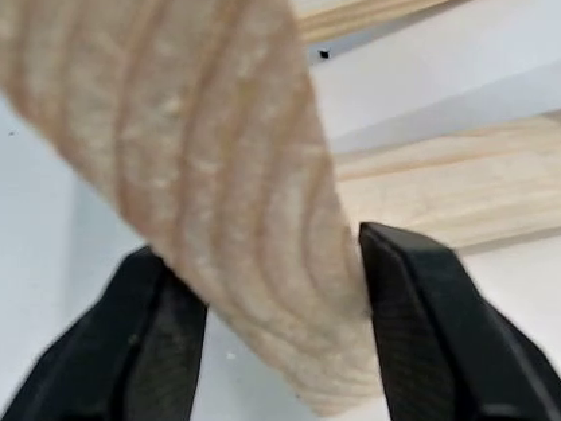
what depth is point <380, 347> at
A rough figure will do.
8cm
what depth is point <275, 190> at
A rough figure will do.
6cm
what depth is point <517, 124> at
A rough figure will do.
16cm
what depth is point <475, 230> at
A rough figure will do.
14cm
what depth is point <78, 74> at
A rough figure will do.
5cm
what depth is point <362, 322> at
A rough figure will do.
9cm
